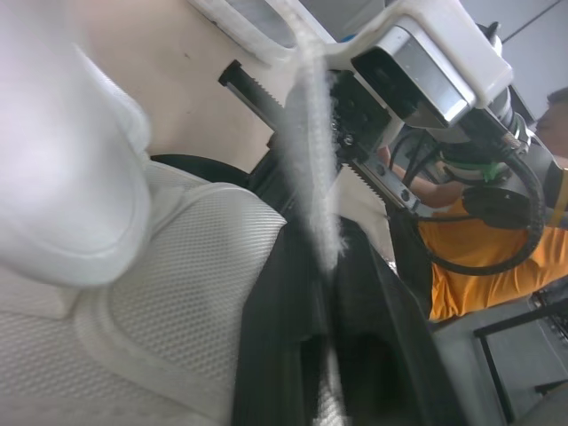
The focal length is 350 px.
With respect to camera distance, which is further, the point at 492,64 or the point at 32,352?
the point at 492,64

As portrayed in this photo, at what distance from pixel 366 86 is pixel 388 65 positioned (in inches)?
1.66

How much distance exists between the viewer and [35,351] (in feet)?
0.24

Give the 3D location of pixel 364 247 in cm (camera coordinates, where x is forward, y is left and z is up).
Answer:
(6.8, -1.5, -0.7)

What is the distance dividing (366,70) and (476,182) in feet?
0.62

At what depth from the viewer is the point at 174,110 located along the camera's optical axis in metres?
0.22

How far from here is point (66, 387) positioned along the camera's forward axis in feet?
0.25

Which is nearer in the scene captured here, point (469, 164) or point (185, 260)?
point (185, 260)

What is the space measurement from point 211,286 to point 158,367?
0.02 metres

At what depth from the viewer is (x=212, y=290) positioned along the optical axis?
0.09 metres

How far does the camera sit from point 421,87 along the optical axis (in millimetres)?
114

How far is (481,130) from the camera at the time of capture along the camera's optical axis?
5.31 inches

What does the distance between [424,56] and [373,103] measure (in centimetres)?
4.9

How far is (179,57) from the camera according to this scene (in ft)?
0.82

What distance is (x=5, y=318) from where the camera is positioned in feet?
0.25

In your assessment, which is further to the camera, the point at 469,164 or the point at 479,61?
the point at 469,164

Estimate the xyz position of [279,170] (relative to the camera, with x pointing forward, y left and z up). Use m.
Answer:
(0.159, 0.003, 0.018)
